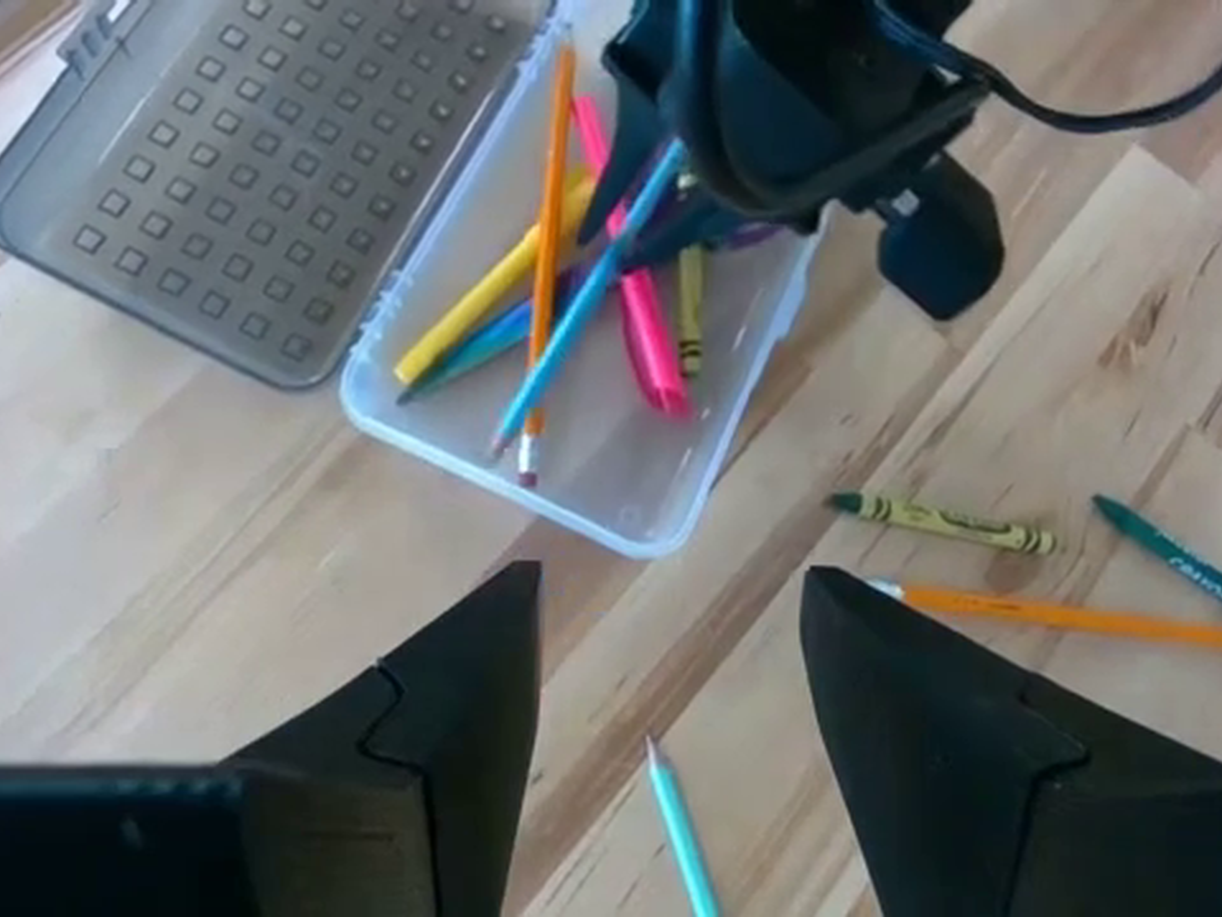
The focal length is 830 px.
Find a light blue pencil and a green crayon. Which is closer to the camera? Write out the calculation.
Light blue pencil: pixel (681, 829), depth ≈ 28.8 cm
Green crayon: pixel (943, 520), depth ≈ 32.1 cm
Depths: 28.8 < 32.1
Closer: light blue pencil
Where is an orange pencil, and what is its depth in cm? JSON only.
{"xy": [1095, 615], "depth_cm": 31.9}
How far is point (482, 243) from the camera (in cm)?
32.9
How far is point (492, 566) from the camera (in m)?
0.307
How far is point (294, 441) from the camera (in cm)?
31.2
